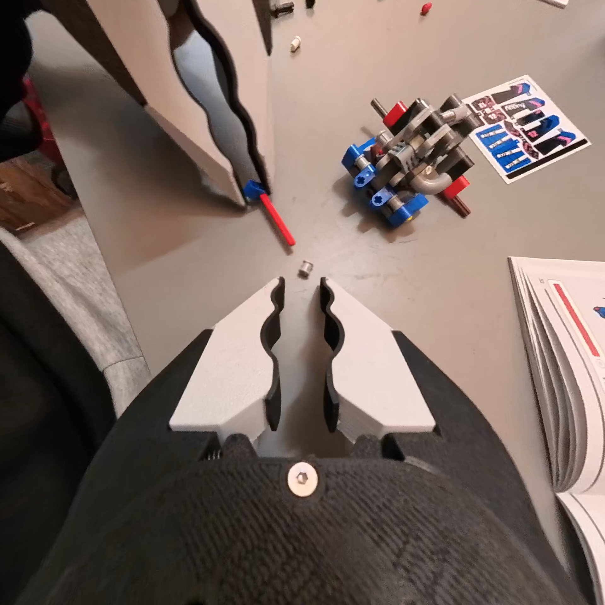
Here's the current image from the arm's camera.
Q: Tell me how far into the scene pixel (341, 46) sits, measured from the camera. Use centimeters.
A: ~21.2 cm
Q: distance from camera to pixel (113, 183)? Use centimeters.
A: ~17.0 cm
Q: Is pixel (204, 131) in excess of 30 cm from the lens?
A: nope
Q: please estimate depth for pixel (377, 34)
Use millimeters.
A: ~218 mm
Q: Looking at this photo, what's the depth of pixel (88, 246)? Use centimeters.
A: ~22.8 cm
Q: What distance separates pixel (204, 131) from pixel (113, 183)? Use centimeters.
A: ~8.7 cm
